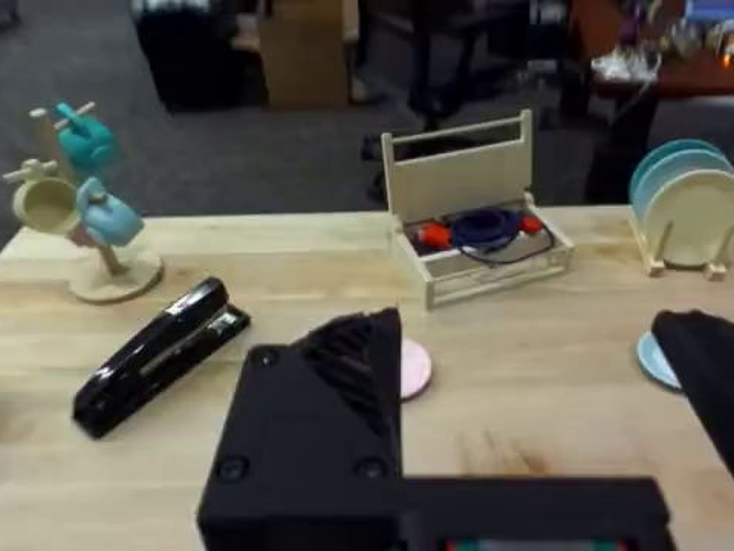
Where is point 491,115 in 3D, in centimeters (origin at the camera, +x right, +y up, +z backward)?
(67.8, 86.6, -299.1)

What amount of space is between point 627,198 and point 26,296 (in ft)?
5.07

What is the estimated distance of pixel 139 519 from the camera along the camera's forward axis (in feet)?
1.47

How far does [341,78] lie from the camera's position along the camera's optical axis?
3081mm

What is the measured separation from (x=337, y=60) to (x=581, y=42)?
62.46 inches

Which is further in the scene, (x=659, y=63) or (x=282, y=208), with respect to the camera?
(x=282, y=208)

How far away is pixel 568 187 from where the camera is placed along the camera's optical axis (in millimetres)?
2365

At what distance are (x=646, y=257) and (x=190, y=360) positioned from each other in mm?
522

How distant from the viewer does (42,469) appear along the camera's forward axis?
489 mm

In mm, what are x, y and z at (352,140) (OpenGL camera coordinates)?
(-71, 688, -2850)

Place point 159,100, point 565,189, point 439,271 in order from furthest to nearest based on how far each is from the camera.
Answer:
point 159,100 > point 565,189 > point 439,271

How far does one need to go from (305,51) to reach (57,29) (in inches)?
101.60

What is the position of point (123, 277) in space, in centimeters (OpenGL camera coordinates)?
(-28.3, -0.3, -67.0)

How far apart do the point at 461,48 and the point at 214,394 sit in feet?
5.97

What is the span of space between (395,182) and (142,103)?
3080mm

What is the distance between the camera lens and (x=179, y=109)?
3.20 metres

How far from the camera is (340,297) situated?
0.64 m

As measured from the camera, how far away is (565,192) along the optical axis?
233.4 cm

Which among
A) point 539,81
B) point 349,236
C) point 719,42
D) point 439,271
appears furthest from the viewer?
point 539,81

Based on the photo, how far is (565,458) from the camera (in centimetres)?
46.2

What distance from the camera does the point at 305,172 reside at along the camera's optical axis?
2599 millimetres

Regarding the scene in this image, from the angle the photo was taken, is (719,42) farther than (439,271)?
Yes

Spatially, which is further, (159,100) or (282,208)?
(159,100)
